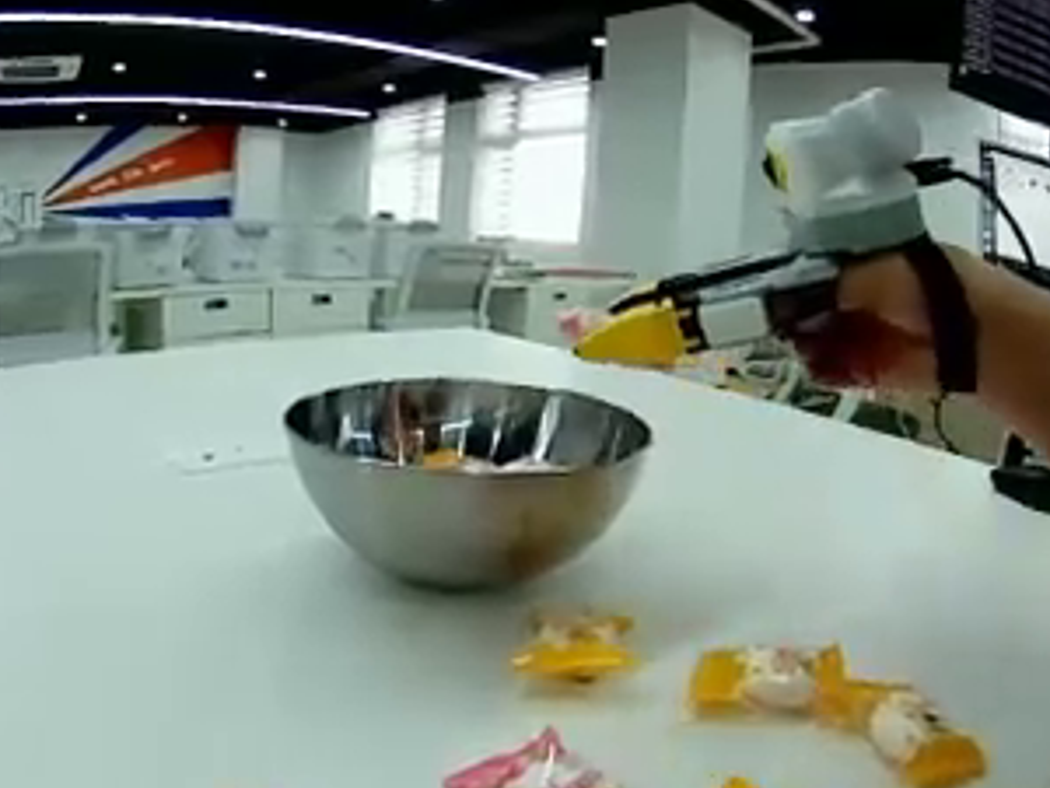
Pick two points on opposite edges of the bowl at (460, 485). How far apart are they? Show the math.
Actual span ≈ 15.7 cm
Edges: (306, 485), (635, 485)
Apparent span = 635 - 306 = 329 px
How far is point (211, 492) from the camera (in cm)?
51.2
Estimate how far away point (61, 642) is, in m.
0.299
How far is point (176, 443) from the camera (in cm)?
61.4
